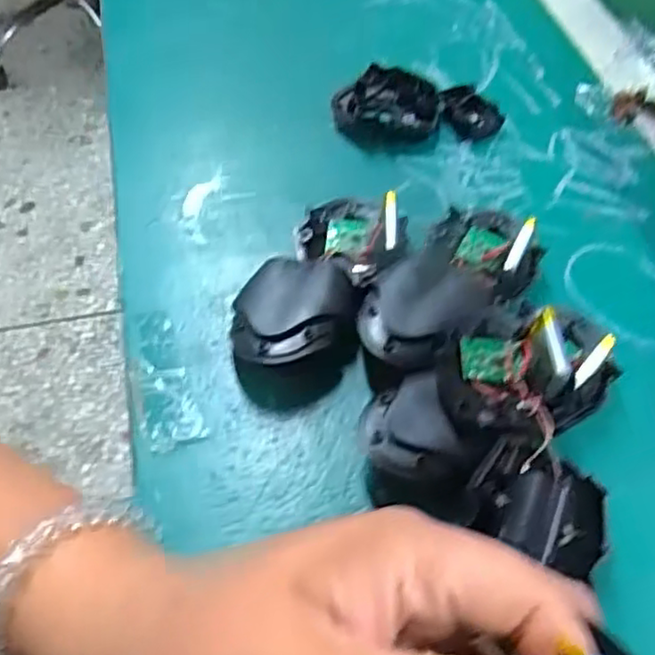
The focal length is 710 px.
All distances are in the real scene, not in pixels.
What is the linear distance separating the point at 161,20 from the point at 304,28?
9.7 centimetres

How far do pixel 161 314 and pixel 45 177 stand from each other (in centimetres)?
127.6

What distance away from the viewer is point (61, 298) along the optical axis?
1.30 metres

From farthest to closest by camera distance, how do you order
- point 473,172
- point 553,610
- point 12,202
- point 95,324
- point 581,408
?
point 12,202 > point 95,324 > point 473,172 > point 581,408 > point 553,610

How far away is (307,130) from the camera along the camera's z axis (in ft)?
1.36

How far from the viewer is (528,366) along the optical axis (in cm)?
27.6

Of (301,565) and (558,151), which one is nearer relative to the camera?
(301,565)

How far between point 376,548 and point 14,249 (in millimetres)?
1332

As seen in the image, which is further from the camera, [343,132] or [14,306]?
[14,306]

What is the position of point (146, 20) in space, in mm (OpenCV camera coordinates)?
(-130, -220, 510)

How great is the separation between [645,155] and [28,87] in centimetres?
159.7

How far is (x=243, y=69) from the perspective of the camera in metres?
0.46

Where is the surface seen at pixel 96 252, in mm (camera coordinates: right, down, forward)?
(-438, -142, 1347)

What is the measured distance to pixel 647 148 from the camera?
40.4 cm

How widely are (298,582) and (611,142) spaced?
33.9cm

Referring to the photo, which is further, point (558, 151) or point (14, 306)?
point (14, 306)

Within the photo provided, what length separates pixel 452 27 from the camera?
0.48m

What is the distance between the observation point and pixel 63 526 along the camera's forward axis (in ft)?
0.64

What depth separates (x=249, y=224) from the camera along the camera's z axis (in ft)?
1.21

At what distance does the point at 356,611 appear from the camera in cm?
16.2

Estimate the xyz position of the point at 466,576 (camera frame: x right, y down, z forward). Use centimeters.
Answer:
(3.2, 5.8, 16.5)

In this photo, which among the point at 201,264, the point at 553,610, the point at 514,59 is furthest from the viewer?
the point at 514,59
